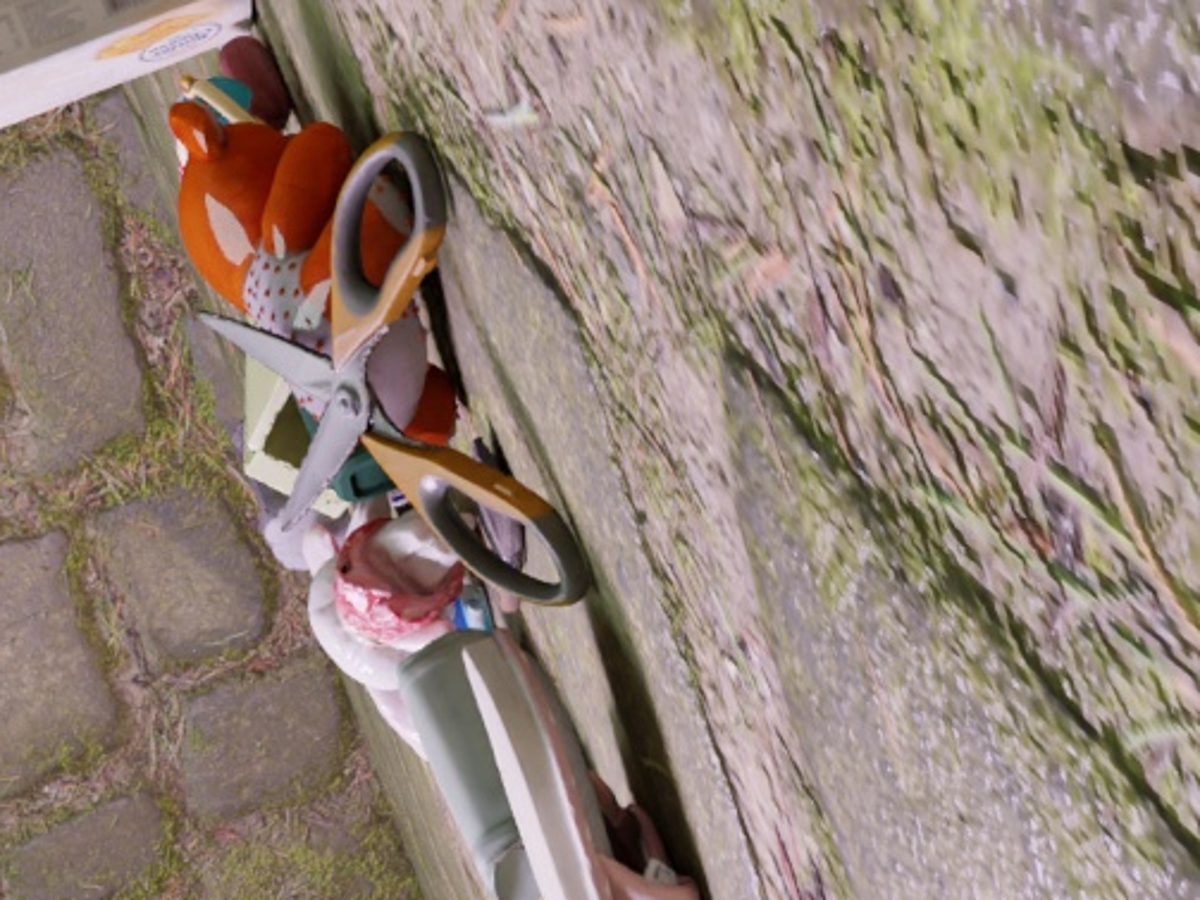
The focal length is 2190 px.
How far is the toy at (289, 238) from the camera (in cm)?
99.4
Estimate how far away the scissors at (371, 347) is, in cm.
88.0
